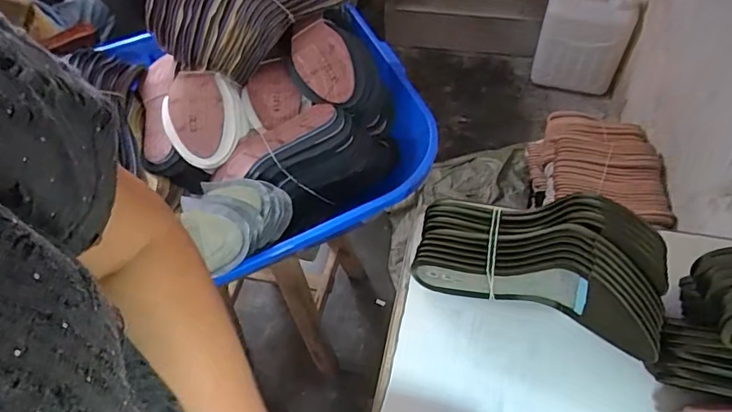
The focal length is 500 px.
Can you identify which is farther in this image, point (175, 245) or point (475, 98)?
point (475, 98)

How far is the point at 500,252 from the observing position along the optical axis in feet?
1.78

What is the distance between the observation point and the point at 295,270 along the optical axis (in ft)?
3.03

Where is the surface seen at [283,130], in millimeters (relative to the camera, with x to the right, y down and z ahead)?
(-116, -107, 712)

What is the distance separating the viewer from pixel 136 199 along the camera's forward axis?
0.33 metres

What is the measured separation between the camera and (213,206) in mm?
630

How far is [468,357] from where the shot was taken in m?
0.53

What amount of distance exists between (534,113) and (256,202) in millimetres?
1323

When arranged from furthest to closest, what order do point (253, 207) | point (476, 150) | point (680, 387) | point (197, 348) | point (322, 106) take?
1. point (476, 150)
2. point (322, 106)
3. point (253, 207)
4. point (680, 387)
5. point (197, 348)

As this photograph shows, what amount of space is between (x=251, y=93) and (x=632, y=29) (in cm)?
135.4

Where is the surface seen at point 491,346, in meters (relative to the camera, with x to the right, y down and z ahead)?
(0.133, 0.149, 0.533)

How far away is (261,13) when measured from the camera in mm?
733

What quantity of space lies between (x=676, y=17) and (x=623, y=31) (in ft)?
0.57

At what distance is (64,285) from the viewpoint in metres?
0.18

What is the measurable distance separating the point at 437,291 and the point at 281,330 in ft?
2.90

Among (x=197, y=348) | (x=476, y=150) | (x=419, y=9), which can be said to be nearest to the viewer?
(x=197, y=348)

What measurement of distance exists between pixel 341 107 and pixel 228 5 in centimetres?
21.1

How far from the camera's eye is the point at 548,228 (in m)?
0.54

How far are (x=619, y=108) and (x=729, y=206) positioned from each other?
33.30 inches

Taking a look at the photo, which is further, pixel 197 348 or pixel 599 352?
pixel 599 352

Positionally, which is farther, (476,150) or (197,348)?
(476,150)

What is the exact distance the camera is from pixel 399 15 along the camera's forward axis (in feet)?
6.40

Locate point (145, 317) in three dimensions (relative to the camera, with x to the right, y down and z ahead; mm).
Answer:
(-137, 70, 311)
